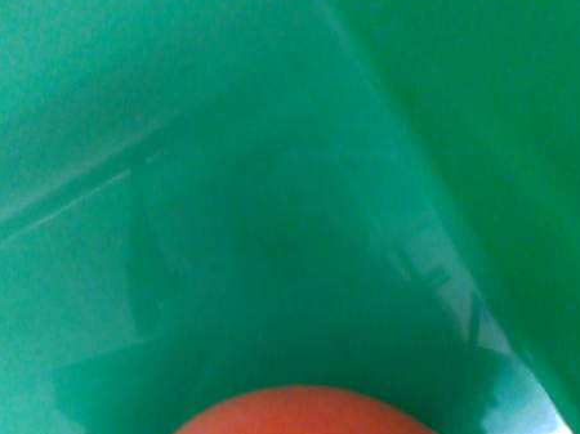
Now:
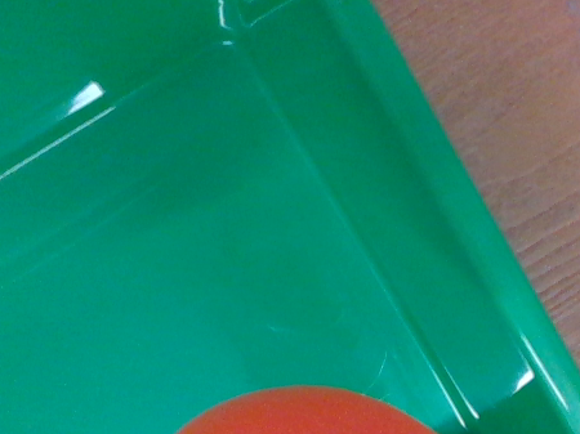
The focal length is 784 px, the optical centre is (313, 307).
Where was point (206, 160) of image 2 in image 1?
out of view
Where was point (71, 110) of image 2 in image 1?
out of view
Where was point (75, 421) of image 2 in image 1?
out of view
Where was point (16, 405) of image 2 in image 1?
out of view
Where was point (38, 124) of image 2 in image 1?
out of view
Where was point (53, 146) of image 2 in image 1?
out of view
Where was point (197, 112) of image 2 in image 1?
out of view
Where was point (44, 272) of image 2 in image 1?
out of view
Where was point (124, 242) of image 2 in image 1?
out of view
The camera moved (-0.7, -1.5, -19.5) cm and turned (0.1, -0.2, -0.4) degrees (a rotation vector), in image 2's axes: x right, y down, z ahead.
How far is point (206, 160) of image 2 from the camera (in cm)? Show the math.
Match in image 1: out of view, so can't triangulate
Depth ≈ 33.7 cm
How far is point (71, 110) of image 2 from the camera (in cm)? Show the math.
Match in image 1: out of view, so can't triangulate
Depth ≈ 32.3 cm
